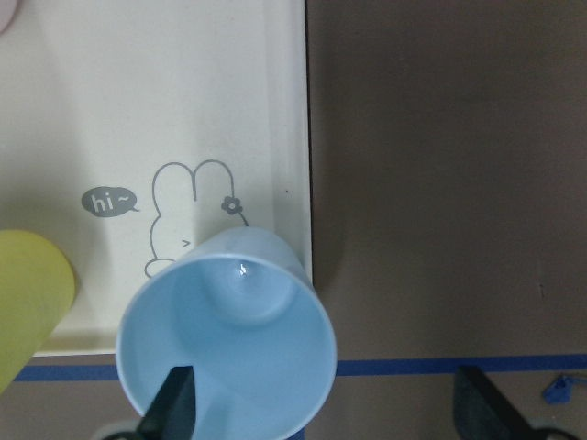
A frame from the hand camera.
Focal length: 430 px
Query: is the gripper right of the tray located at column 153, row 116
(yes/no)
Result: Yes.
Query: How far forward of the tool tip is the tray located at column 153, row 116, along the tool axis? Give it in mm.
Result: 62 mm or so.
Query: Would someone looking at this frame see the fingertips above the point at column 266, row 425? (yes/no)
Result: Yes.
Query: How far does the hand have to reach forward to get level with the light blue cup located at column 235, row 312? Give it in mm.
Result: About 71 mm.
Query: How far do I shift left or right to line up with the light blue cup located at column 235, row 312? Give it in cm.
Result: For the light blue cup located at column 235, row 312: 4.6 cm left.
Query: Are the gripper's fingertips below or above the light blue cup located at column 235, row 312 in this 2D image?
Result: In the 2D image, the gripper's fingertips are below the light blue cup located at column 235, row 312.
